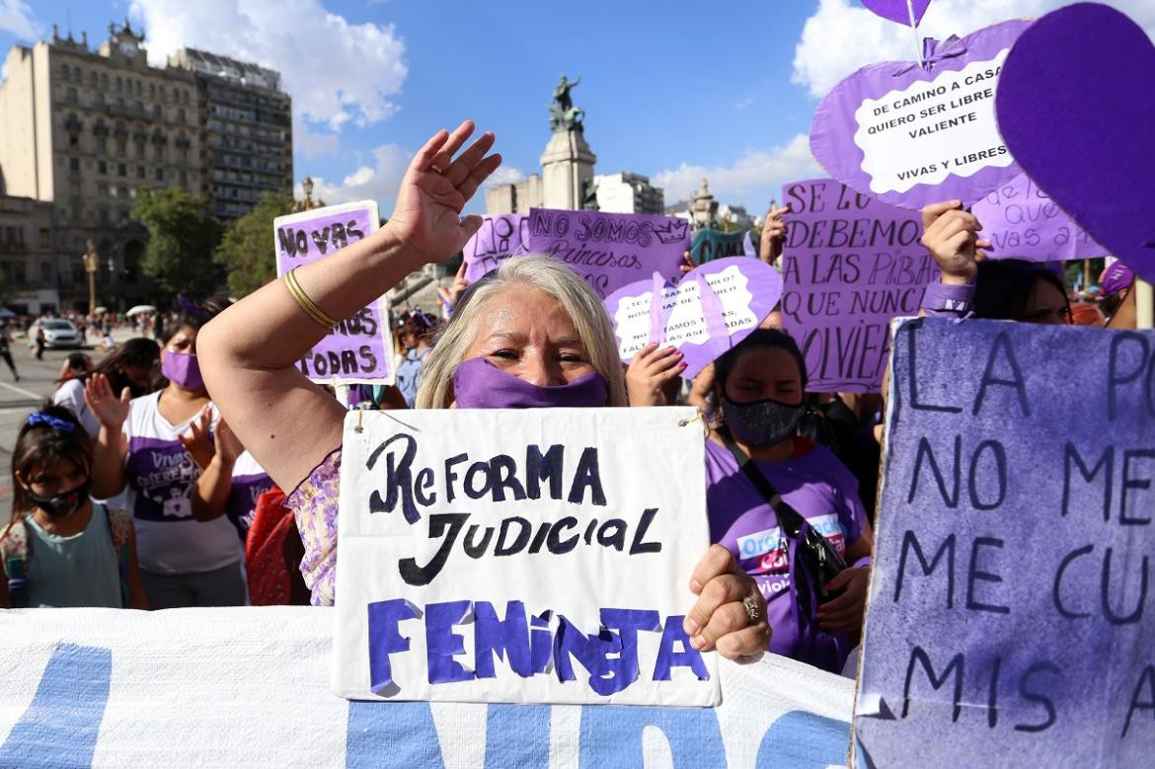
Side to side, the width of the woman with gray hair at 462,371 is about 48.1 cm.
